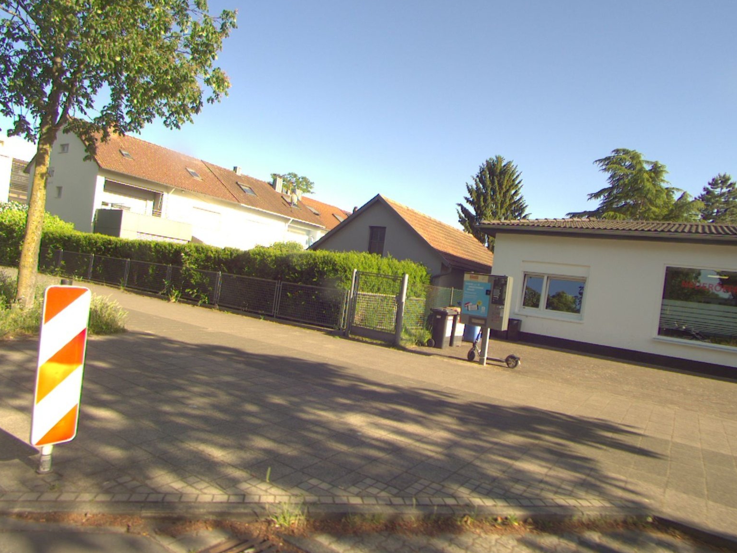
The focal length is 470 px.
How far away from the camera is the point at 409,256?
16.3m

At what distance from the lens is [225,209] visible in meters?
35.3

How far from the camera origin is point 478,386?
7507 mm

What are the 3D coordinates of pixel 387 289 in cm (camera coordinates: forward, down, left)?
(1305, 36, -52)

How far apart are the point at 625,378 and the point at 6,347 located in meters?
10.9

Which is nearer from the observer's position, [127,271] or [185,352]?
[185,352]

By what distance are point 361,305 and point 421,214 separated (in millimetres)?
8388

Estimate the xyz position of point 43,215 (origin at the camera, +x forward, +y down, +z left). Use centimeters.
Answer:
(873, -104, 579)

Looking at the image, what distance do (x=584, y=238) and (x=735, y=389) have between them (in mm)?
5122

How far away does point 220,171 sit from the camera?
39747mm

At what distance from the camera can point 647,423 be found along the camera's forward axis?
6273mm

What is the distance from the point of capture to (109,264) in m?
18.2

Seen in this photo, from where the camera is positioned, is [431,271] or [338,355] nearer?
[338,355]

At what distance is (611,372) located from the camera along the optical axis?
1018cm

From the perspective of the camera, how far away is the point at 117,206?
1204 inches

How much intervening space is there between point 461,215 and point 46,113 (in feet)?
156

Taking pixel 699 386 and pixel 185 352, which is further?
pixel 699 386

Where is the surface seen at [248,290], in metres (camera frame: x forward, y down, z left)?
(13.75, 0.40, 3.43)

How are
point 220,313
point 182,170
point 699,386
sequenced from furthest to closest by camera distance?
point 182,170
point 220,313
point 699,386

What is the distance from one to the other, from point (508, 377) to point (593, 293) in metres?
5.89

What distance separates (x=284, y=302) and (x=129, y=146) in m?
26.3

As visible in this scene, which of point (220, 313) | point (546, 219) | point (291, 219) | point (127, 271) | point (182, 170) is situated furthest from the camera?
point (291, 219)

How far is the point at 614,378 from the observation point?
31.3ft
